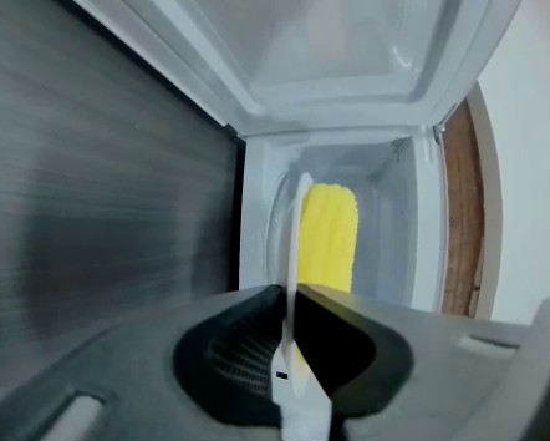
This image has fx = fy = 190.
Tell me the distance from the camera to point (358, 269). Roughly is fine.
Around 42 cm.

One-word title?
Reaching

Looking at this photo, what's the depth of point (344, 194)? Roughly is fine.
Around 14 cm.

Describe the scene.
A gripper with black fingertips holds a thin white object in front of an open, pale compartment. A bright yellow, bumpy item is seen just behind it. There is a dark, brushed-looking surface on the left and a bit of brown wood-like surface on the right.

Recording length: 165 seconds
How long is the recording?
165 seconds

what is the distance from camera to point (189, 141) minus the distance to the point near (329, 234)
Roughly is fine.
Roughly 3 cm.

